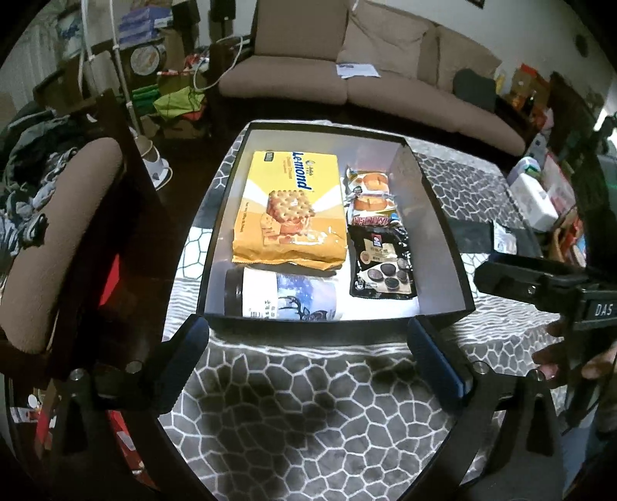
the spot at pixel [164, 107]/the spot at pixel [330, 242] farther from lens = The spot at pixel [164, 107]
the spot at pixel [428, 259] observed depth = 12.2 inches
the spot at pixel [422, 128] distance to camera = 39.4 inches
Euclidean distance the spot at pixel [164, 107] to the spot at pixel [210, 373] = 53.0 inches
